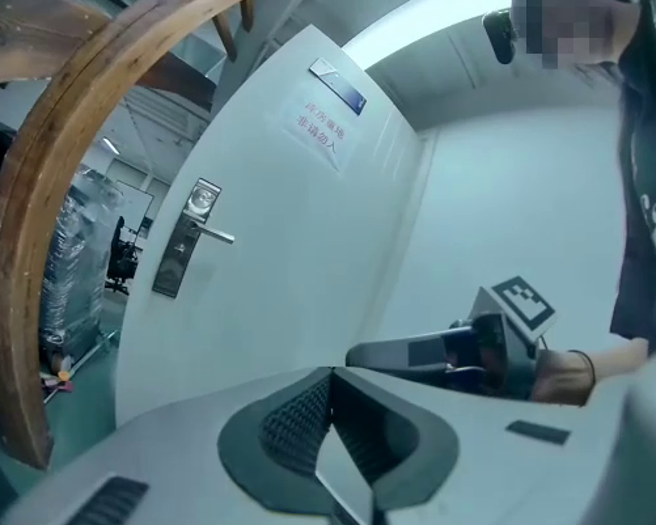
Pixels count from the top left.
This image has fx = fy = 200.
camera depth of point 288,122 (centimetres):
60
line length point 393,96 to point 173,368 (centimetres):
209
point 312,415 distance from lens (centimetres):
8
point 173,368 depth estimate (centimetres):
48
